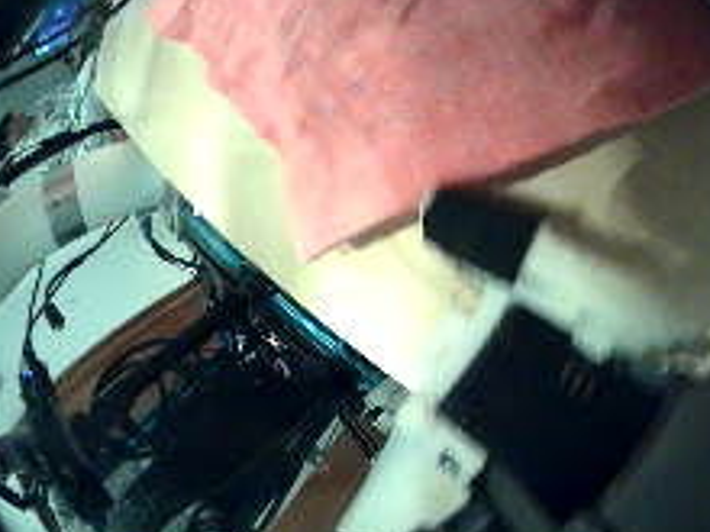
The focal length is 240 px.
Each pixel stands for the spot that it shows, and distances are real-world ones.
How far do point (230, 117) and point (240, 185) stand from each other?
35 mm

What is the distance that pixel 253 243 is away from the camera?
0.449 ft

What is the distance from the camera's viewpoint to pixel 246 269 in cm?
25.0

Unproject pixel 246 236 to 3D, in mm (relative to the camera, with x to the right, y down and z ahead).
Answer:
(-64, -18, 138)

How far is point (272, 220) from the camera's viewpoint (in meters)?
0.119

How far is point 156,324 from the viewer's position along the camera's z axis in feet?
3.859

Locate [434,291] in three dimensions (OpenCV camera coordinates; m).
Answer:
(0.029, 0.009, 0.087)

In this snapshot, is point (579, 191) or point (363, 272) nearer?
point (579, 191)

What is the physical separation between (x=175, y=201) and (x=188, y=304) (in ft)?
4.563

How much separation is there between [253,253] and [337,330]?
0.068 meters

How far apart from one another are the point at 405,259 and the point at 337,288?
40 millimetres

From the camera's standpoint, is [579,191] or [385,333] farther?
[385,333]

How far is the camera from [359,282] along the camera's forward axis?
10.5 cm

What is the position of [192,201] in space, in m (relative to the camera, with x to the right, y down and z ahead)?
(-0.121, -0.049, 0.160)

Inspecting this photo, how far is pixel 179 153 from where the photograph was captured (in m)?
0.145

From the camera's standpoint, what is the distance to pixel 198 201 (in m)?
0.154

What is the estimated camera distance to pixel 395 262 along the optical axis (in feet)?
0.297

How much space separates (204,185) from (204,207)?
1.8 cm

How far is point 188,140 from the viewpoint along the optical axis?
0.433 ft
